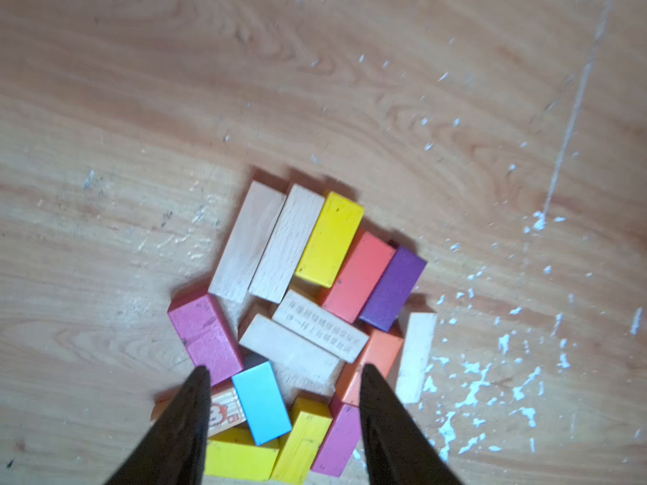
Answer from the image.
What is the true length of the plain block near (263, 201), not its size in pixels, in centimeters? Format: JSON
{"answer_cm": 7.6}

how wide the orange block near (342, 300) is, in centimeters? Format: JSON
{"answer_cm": 2.9}

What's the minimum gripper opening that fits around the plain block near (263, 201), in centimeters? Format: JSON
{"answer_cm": 2.5}

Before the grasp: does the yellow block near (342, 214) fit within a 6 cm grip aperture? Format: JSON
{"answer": true}

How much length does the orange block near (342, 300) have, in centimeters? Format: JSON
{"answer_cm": 6.1}

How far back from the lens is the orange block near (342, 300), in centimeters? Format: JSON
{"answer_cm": 21.5}

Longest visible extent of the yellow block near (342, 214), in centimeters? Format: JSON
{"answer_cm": 5.9}

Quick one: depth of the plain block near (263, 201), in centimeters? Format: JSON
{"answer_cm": 19.4}

